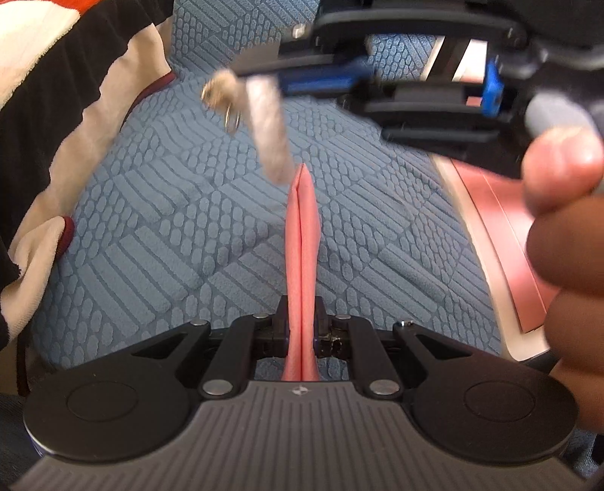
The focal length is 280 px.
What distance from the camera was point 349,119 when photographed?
33.8cm

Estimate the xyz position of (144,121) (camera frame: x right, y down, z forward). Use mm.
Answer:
(-160, -113, 241)

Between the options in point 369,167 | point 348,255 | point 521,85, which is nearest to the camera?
point 521,85

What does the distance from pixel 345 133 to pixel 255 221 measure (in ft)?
0.552

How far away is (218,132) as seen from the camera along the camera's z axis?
25.7 cm

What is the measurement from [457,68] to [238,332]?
464mm

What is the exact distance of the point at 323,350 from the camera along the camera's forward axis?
101 millimetres

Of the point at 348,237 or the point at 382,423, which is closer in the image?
the point at 382,423

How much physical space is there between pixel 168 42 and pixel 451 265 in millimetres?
425

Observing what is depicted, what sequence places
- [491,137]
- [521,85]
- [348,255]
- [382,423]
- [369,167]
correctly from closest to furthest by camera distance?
[382,423] < [521,85] < [491,137] < [348,255] < [369,167]

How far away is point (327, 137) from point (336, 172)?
2.25 inches

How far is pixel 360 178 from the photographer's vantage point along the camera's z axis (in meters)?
0.271

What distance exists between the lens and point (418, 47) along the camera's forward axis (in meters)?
0.335

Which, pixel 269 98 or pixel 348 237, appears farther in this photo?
pixel 348 237

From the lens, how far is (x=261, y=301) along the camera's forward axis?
0.584 feet

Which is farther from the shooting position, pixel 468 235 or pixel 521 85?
pixel 468 235

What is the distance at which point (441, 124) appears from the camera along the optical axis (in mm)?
111

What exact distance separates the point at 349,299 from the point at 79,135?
0.256 metres

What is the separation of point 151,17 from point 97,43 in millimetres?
102

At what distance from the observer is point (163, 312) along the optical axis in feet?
0.509

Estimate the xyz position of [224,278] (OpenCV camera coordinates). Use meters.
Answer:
(-0.052, 0.028, 0.179)

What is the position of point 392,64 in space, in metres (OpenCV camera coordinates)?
(0.127, -0.249, 0.359)

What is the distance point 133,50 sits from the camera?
225mm
